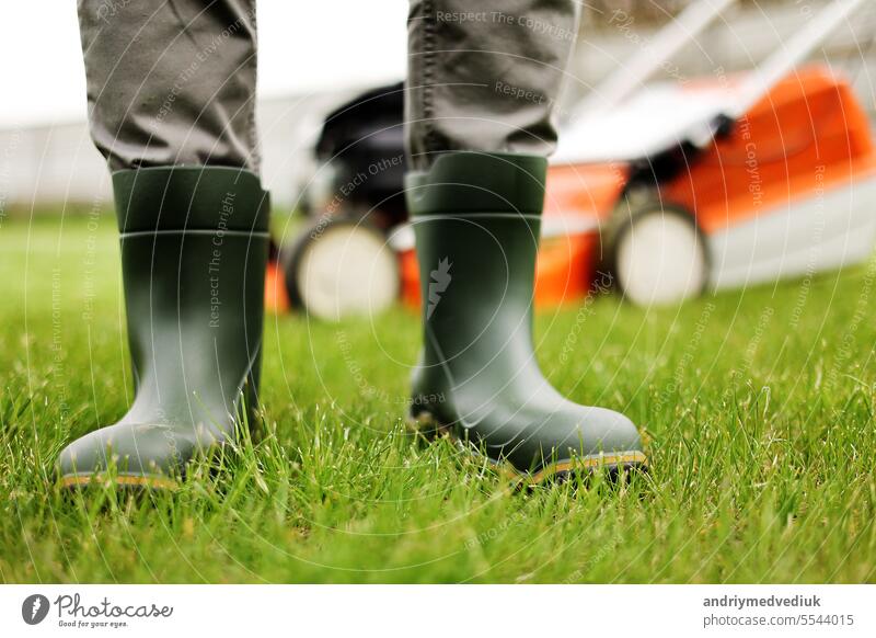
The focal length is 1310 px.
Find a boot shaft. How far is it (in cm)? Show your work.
Location: (192, 288)
Endpoints: (192, 168), (196, 420)
Apparent size = √((196 − 192)² + (420 − 168)²) = 252 px
Real size ≈ 24.5 cm
Distance = focal length × real size / apparent size = 1310 × 24.5 / 252 = 127.4 cm
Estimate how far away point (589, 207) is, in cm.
224.4
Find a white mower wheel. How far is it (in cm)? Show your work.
Location: (343, 271)
Endpoints: (286, 272), (398, 269)
Apparent size = √((398 − 286)² + (272 − 269)²) = 112 px
Real size ≈ 19.3 cm
Distance = focal length × real size / apparent size = 1310 × 19.3 / 112 = 225.7 cm
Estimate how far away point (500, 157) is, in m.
1.307
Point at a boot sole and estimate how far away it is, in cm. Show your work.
Location: (544, 474)
Endpoints: (408, 428), (643, 471)
Apparent size = √((643 − 408)² + (471 − 428)²) = 239 px
Real size ≈ 22.4 cm
Distance = focal length × real size / apparent size = 1310 × 22.4 / 239 = 122.8 cm
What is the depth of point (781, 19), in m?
2.423
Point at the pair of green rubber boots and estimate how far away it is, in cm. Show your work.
Location: (225, 323)
Endpoints: (128, 319), (632, 424)
Apparent size = √((632 − 128)² + (424 − 319)²) = 515 px
Real size ≈ 50.5 cm
Distance = focal length × real size / apparent size = 1310 × 50.5 / 515 = 128.5 cm
